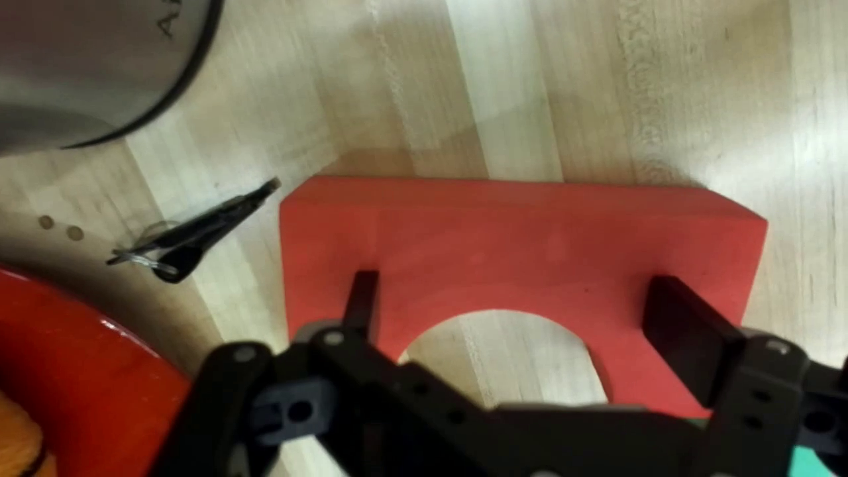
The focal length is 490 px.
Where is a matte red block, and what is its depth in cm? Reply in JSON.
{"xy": [552, 250], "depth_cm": 15.5}
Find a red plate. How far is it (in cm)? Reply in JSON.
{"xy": [98, 389], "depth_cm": 23.2}
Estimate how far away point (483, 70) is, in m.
0.171
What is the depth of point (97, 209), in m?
0.203
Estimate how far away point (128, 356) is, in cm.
20.2
